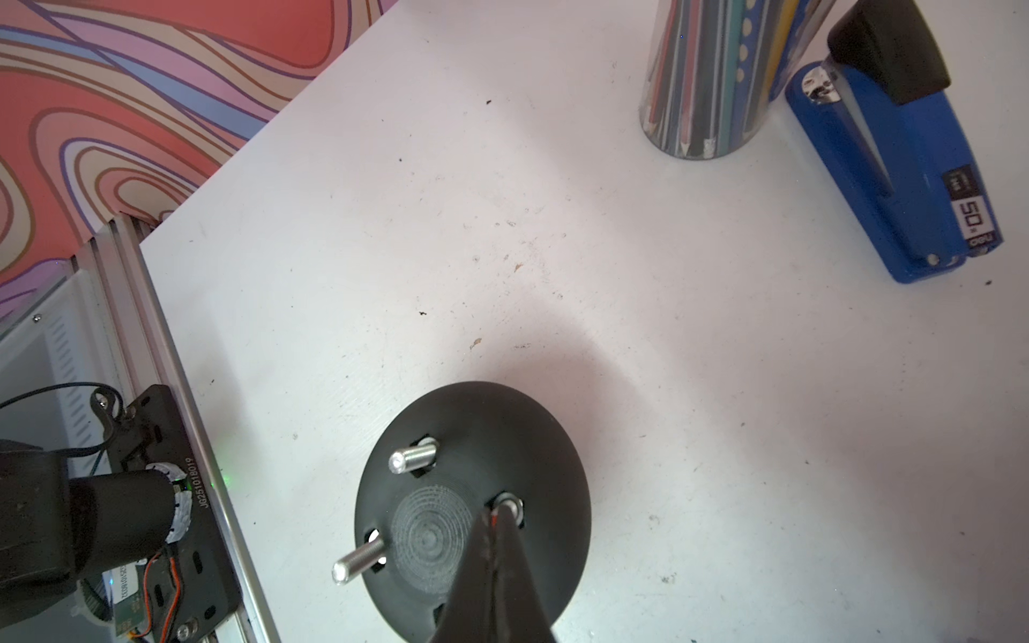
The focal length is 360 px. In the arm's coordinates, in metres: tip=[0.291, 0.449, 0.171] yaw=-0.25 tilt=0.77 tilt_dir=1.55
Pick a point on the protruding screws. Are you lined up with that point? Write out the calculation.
Protruding screws: pixel (411, 458)
Going straight down, the gripper lands at: (528, 492)
Gap right in the image ≈ -0.043 m
Gap up in the image ≈ 0.013 m
Image right, in the arm's axes = (cos(yaw), sin(yaw)) = (cos(-0.25), sin(-0.25)) = (0.969, -0.247)
Image up, in the arm's axes = (-sin(yaw), cos(yaw)) = (0.247, 0.969)
Move = gap right × image right + gap up × image up = -0.043 × (0.969, -0.247) + 0.013 × (0.247, 0.969) = (-0.038, 0.023) m
Goal = tip + move = (0.291, 0.449) + (-0.038, 0.023) = (0.253, 0.472) m
Distance to move = √((-0.038)² + 0.023²) = 0.044 m
Lined up (within 0.02 m)? 0.044 ≥ 0.02, so no
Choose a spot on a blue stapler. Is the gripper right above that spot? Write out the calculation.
Blue stapler: pixel (902, 184)
Going straight down, the gripper lands at: (528, 492)
Gap right in the image ≈ 0.208 m
Gap up in the image ≈ 0.152 m
Image right, in the arm's axes = (cos(yaw), sin(yaw)) = (cos(-0.25), sin(-0.25)) = (0.969, -0.247)
Image up, in the arm's axes = (-sin(yaw), cos(yaw)) = (0.247, 0.969)
Move = gap right × image right + gap up × image up = 0.208 × (0.969, -0.247) + 0.152 × (0.247, 0.969) = (0.239, 0.096) m
Goal = tip + move = (0.291, 0.449) + (0.239, 0.096) = (0.530, 0.545) m
Distance to move = √(0.239² + 0.096²) = 0.258 m
Lined up (within 0.02 m)? 0.258 ≥ 0.02, so no
